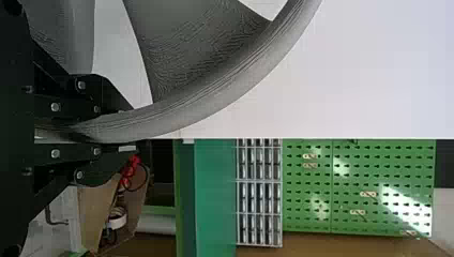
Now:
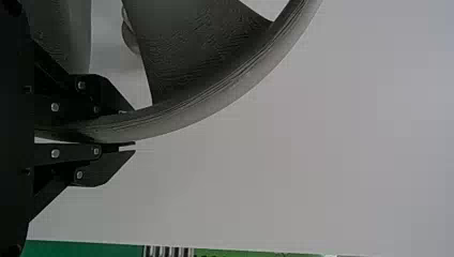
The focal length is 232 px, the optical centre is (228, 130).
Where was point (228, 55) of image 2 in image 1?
moved
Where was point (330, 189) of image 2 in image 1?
out of view
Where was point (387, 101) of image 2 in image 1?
out of view
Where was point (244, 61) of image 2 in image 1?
moved
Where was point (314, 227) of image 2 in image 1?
out of view
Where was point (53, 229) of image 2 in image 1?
[218, 129]
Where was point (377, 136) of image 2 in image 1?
out of view
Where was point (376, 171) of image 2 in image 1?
out of view
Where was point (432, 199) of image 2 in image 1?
out of view
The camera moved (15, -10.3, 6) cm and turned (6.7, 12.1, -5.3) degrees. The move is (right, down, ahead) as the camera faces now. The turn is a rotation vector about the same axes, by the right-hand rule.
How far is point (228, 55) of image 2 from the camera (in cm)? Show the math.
Match in image 1: it moved, so can't triangulate
Depth by eye: about 12.3 cm
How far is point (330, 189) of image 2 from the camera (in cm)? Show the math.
Match in image 1: out of view, so can't triangulate
Depth by eye: about 36.1 cm
